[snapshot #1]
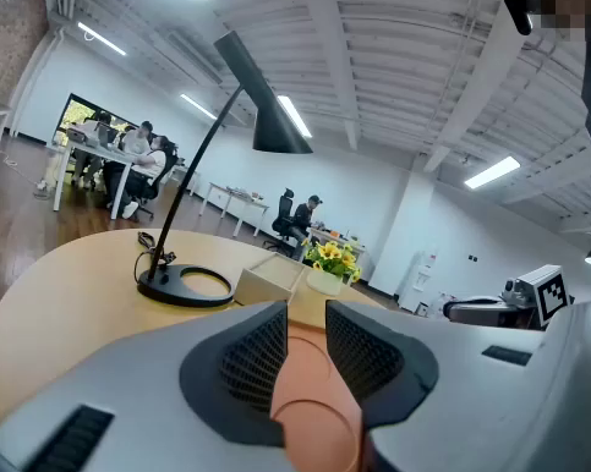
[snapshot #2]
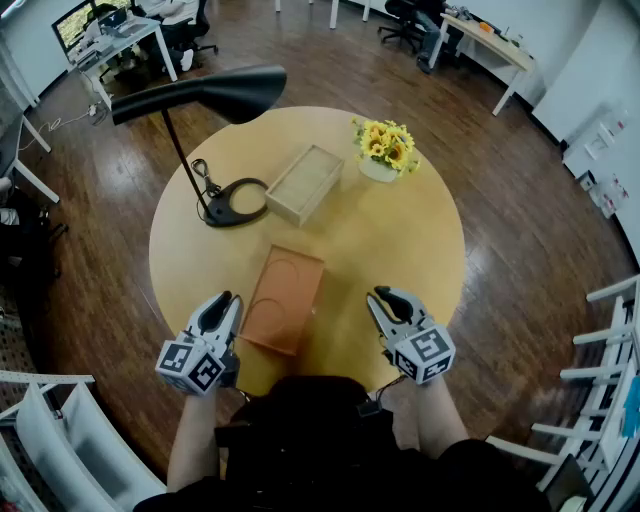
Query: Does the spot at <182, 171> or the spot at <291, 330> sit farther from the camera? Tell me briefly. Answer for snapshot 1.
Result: The spot at <182, 171> sits farther back.
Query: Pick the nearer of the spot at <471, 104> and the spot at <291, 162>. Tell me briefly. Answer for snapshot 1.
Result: The spot at <471, 104> is nearer the lens.
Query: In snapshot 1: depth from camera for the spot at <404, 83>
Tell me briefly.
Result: The camera is 1.67 m from the spot at <404, 83>.
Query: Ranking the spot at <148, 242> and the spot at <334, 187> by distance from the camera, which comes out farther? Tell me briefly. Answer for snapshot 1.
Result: The spot at <334, 187> is further.
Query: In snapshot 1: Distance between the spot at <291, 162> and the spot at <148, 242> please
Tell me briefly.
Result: It's about 4.18 m.
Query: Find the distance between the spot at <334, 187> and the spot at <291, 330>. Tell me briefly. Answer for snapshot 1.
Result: Just about 3.86 m.
